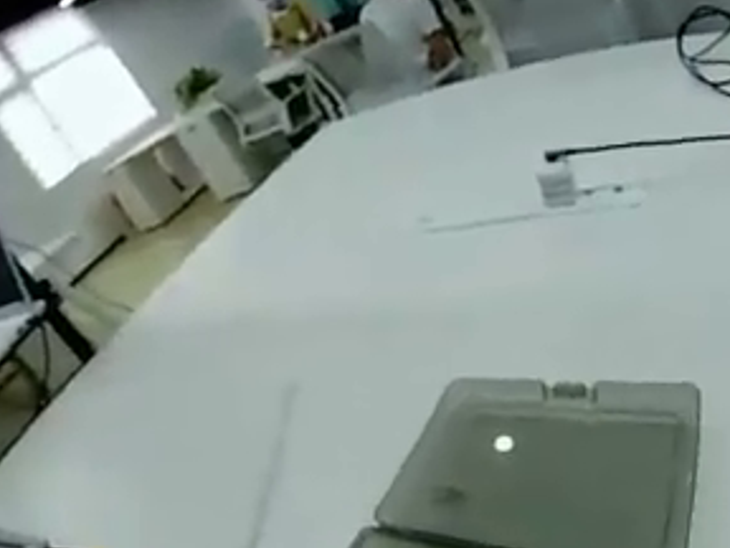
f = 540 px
**Question:** For pixel [424, 409] and pixel [624, 513], whose distance to the camera is larger?
**Answer:** pixel [424, 409]

**Question:** For pixel [363, 239] and pixel [247, 107], whose distance to the camera is larger?
**Answer:** pixel [247, 107]

**Question:** Quick one: depth of pixel [21, 105], in meters? Digits only.
**Answer:** 4.26

**Question:** How far back from the lens is pixel [264, 166], in meters? Digits only.
**Answer:** 4.10

**Question:** How far is pixel [21, 105] located from pixel [264, 166], in meters? Digits only.
**Answer:** 2.61

